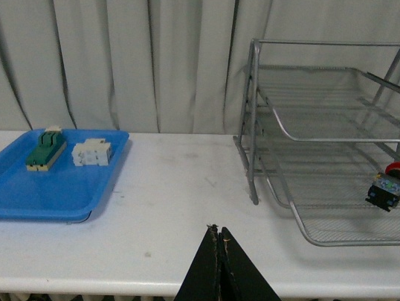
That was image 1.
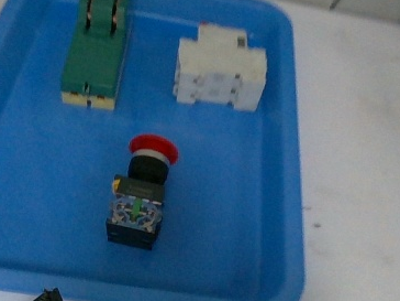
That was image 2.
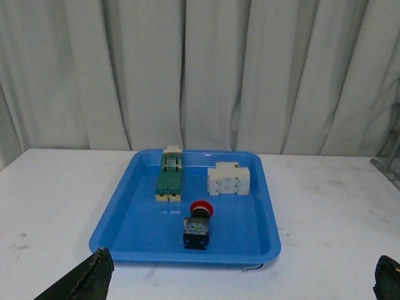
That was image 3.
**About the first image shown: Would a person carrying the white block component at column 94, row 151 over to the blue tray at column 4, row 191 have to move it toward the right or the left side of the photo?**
left

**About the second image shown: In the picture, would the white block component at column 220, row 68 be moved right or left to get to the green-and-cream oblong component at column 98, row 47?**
left

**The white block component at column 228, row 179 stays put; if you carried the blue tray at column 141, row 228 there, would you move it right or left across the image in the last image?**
right

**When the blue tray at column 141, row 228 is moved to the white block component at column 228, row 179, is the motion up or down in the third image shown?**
up

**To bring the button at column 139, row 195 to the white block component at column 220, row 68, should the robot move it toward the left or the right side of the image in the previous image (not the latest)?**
right

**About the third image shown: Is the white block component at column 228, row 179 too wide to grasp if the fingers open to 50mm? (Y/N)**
Y

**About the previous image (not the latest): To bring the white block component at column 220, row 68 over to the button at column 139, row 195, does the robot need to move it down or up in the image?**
down

